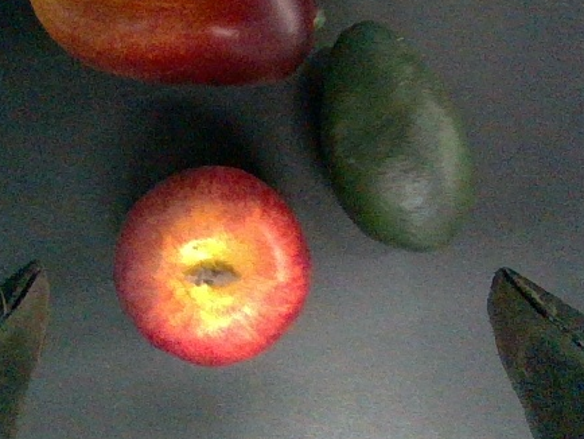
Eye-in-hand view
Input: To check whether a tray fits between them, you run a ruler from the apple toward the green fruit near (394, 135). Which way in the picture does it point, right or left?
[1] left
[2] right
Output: [2] right
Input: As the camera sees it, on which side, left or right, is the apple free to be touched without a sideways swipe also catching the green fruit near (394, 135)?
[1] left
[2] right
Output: [1] left
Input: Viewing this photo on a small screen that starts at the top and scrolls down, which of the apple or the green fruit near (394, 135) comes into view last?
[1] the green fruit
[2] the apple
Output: [2] the apple
